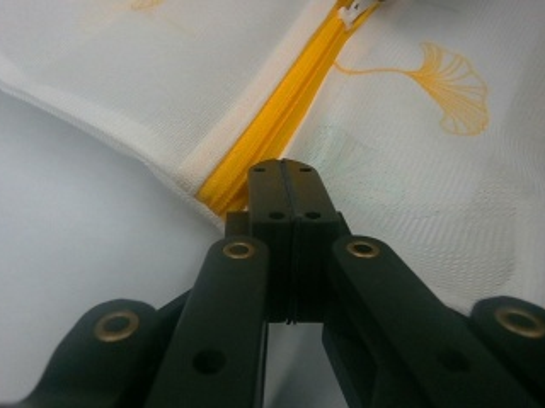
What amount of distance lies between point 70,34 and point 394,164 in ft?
0.421

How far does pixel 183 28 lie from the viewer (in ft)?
0.464

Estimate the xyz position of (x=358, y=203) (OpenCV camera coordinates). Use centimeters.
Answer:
(2.6, 0.0, 11.4)

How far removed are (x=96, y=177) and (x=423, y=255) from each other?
0.102 meters

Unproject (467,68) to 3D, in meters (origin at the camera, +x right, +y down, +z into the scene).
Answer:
(0.073, -0.051, 0.141)

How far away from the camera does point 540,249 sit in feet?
0.360

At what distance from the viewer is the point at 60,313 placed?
0.095m

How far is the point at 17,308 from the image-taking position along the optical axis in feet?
0.312

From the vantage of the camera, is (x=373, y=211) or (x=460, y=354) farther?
(x=373, y=211)

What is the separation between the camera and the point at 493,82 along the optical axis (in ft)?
0.458

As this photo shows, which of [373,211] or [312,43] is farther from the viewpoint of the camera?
[312,43]

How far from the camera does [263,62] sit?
12.6 cm

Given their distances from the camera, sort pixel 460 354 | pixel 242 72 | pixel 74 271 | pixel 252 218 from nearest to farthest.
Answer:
pixel 460 354 → pixel 252 218 → pixel 74 271 → pixel 242 72

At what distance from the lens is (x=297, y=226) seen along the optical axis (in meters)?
0.071

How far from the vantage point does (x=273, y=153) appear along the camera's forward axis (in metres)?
0.110

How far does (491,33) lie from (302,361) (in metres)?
0.149

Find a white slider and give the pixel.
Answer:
[358, 9]

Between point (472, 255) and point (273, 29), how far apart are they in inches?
4.08
